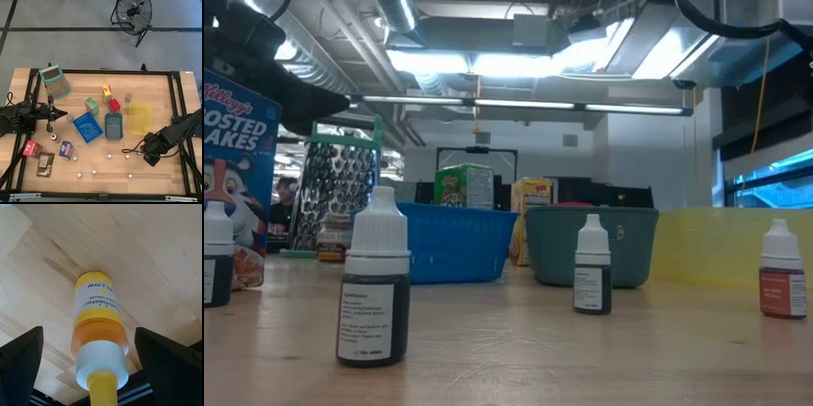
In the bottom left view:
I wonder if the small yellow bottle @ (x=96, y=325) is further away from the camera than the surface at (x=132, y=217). Nope
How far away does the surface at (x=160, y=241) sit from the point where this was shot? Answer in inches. It's 6.0 inches away.
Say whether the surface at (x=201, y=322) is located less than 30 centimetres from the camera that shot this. Yep
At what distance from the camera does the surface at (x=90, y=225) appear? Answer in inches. That's 5.5 inches.
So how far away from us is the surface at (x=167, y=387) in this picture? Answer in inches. Estimated at 3.2 inches.
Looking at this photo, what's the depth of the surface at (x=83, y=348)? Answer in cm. Estimated at 9.7 centimetres.
